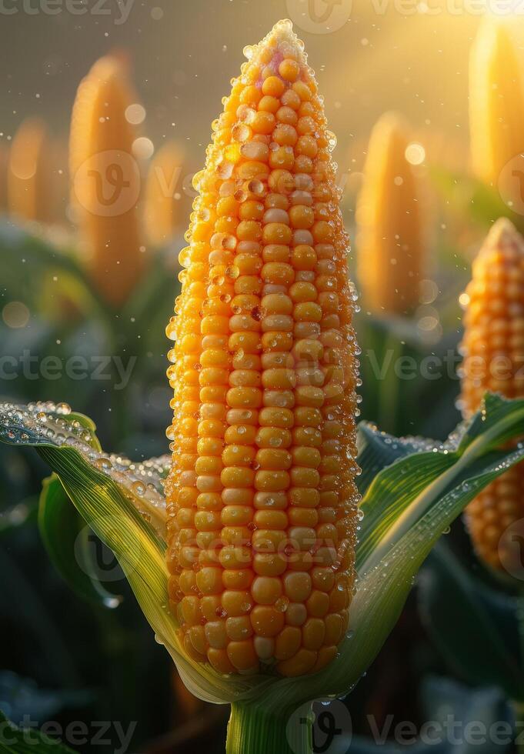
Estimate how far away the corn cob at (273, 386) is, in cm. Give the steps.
Opposite edges: (281, 20), (281, 674)
True size ≈ 18.1 cm
Size in pixels = 674 − 20 = 654 px
Focal length ≈ 2020 px
Depth = focal length × true size / size in pixels = 2020 × 18.1 / 654 = 55.9 cm
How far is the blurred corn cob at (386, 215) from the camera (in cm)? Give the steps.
Opposite edges: (391, 114), (391, 317)
True size ≈ 10.9 cm
Size in pixels = 317 − 114 = 203 px
Depth = focal length × true size / size in pixels = 2020 × 10.9 / 203 = 108.5 cm
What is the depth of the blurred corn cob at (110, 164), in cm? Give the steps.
Opposite edges: (99, 59), (113, 302)
True size ≈ 12.8 cm
Size in pixels = √((113 − 99)² + (302 − 59)²) = 243 px
Depth = focal length × true size / size in pixels = 2020 × 12.8 / 243 = 106.4 cm
